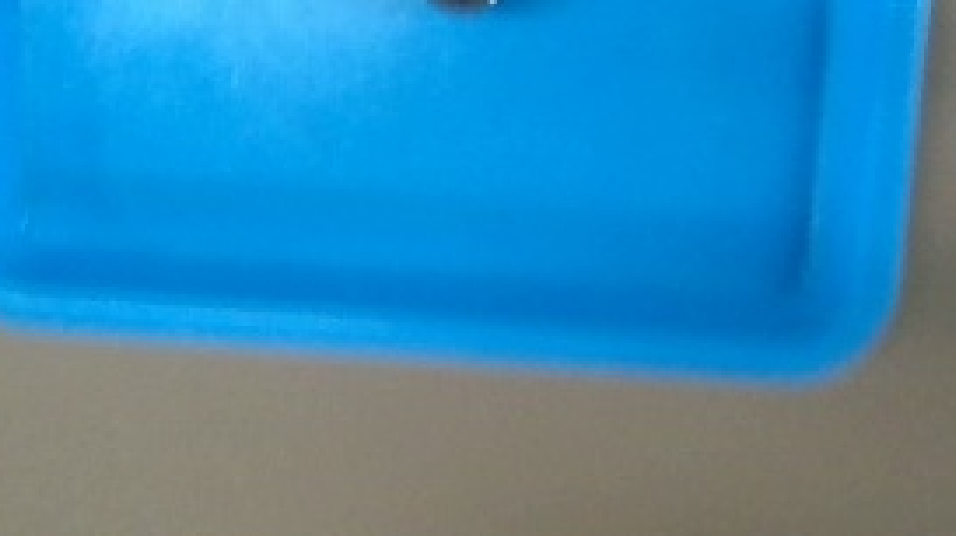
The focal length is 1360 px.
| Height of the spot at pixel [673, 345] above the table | 2.5 cm. |
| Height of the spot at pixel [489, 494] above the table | 0.0 cm. |
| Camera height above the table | 47.9 cm. |
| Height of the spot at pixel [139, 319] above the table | 2.4 cm. |
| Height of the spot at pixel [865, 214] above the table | 2.5 cm. |
